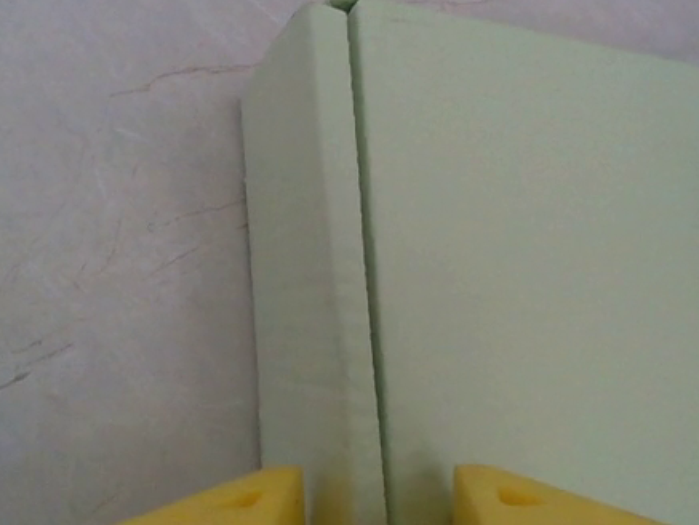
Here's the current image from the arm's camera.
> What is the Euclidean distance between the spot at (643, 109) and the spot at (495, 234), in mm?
49 mm
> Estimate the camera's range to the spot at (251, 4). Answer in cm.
13.1 cm
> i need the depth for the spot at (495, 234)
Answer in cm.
10.4 cm
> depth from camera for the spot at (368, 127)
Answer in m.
0.094 m
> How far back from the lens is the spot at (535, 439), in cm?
10.4 cm
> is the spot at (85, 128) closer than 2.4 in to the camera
nope
